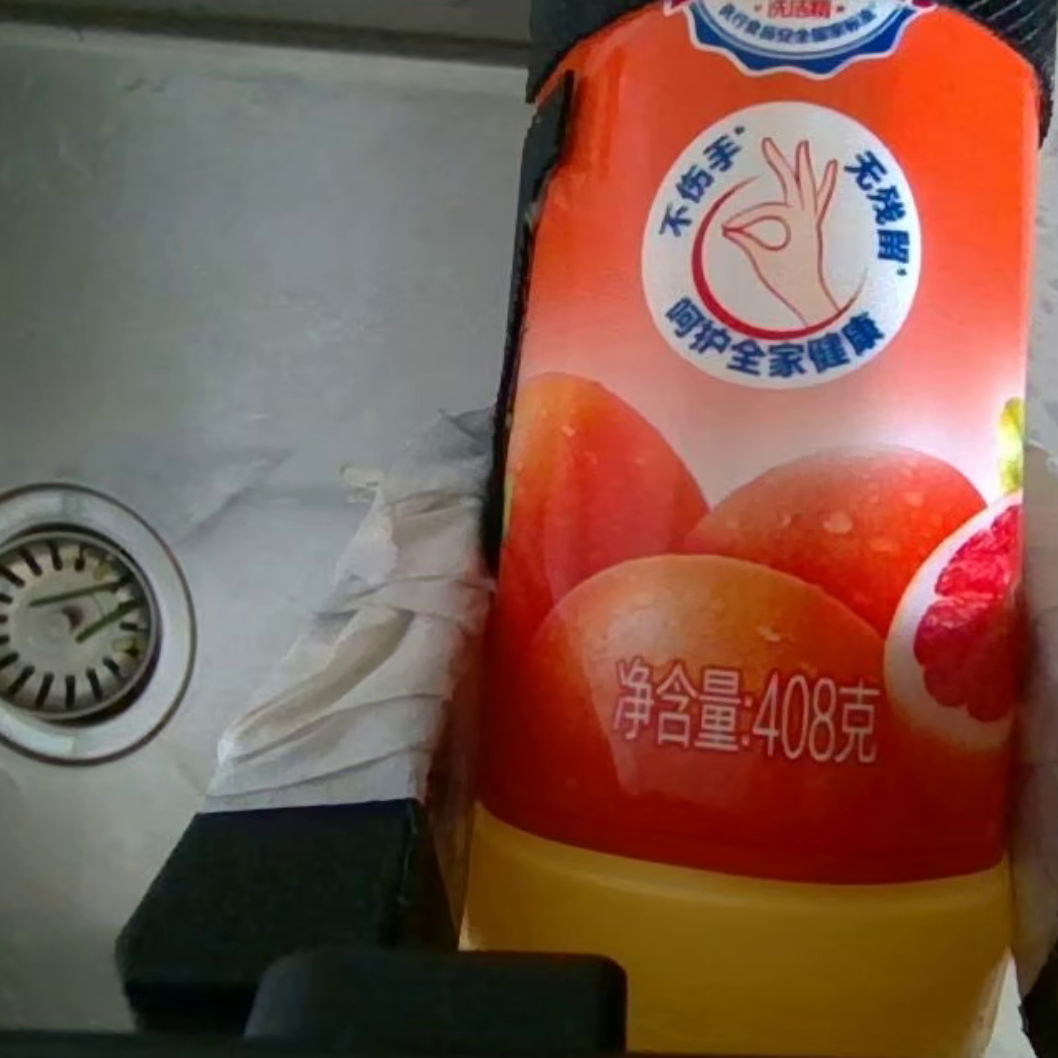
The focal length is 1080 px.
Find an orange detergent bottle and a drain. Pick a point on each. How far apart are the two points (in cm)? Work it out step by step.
Orange detergent bottle: pixel (747, 710), depth ≈ 9.5 cm
Drain: pixel (62, 599), depth ≈ 43.4 cm
Offset across the image ≈ 23.9 cm
Depth offset = 43.4 - 9.5 = 33.9 cm
Straight-line distance = sqrt(offset across the image^2 + depth offset^2) = sqrt(23.9^2 + 33.9^2) = 41.5 cm
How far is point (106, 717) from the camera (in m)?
0.436
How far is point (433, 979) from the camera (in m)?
0.067
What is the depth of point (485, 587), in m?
0.112
